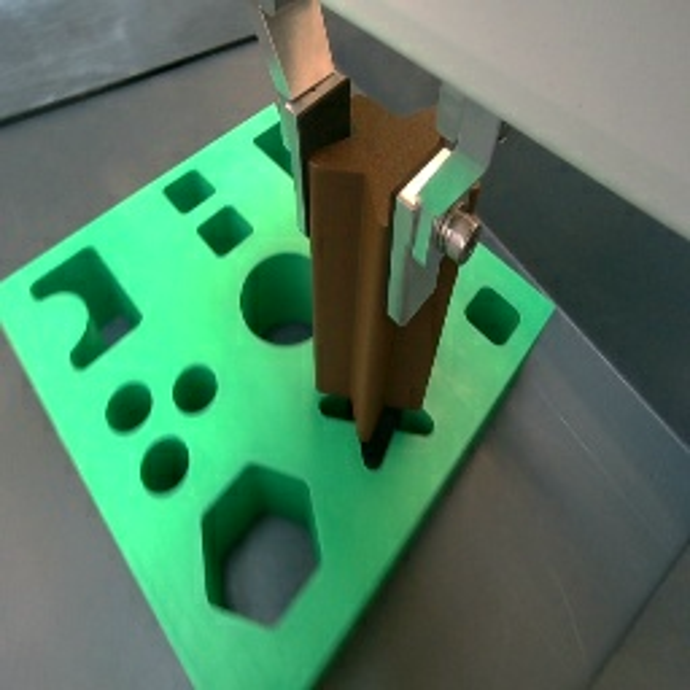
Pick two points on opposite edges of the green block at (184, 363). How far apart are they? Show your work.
True size: about 24.1 cm
Opposite edges: (33, 263), (419, 520)
Apparent size = sqrt((419 - 33)^2 + (520 - 263)^2) = 464 px
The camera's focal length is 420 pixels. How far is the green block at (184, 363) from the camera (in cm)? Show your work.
Depth = focal length * true size / apparent size = 420 * 24.1 / 464 = 21.8 cm
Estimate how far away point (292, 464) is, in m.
0.196
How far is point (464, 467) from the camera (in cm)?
25.2
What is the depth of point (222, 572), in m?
0.219
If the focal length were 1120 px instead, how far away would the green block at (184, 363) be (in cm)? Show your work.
Depth = focal length * true size / apparent size = 1120 * 24.1 / 464 = 58.2 cm
